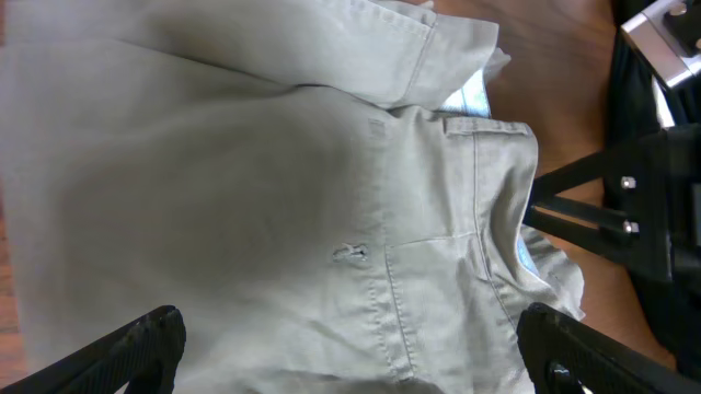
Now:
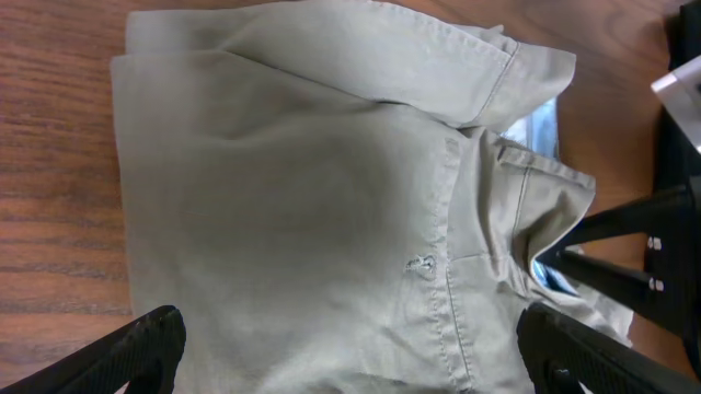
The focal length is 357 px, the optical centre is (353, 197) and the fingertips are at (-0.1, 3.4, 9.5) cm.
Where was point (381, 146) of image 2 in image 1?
[300, 131]
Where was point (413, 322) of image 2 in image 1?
[347, 313]
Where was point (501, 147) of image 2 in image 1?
[441, 120]
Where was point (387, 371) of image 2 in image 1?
[315, 366]
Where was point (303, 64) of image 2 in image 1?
[207, 49]
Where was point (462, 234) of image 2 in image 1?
[404, 219]
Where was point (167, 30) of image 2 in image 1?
[49, 19]
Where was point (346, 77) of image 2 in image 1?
[256, 60]
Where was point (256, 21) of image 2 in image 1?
[151, 6]
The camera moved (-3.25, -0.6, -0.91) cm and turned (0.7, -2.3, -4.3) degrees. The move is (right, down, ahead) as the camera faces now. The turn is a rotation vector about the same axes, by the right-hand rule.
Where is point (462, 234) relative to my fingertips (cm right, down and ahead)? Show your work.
Match in image 1: (404, 219)
Lens distortion: small
Corrected for the turn = (404, 219) rotated by (-0.7, 2.3, 4.3) degrees = (417, 228)
Disparity in x = 417 − 462 = -45 px
Pixels from centre = 417 − 353 = 64 px
Depth = (focal length × move right − pixels from centre × move ahead) ÷ disparity = (357 × (-3.25) − 64 × (-0.91)) ÷ (-45) = (-1160.25 − (-58.24)) ÷ (-45) = -1102.01 ÷ (-45) = 24.5 cm
Right of the camera = (x − centre x) × depth ÷ focal length = (462 − 353) × 24.5 ÷ 357 = 7.5 cm
Down from the camera = (y − centre y) × depth ÷ focal length = (234 − 197) × 24.5 ÷ 357 = 2.5 cm
From the fingertips = (right, down, depth) − fingertips = (7.5, 2.5, 24.5) − (-0.1, 3.4, 9.5) = (7.6, -0.9, 15.0) cm
Is that point where the fingertips would close? no
